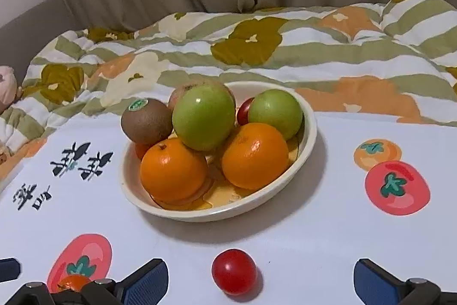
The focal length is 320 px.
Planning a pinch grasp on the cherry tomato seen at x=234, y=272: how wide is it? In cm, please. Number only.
3.1
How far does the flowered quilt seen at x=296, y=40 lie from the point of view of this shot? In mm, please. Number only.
802
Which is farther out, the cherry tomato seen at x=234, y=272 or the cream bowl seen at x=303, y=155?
cream bowl
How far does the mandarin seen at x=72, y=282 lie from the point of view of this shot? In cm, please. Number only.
22.1
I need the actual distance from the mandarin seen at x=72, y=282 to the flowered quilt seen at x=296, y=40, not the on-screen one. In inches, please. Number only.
31.4
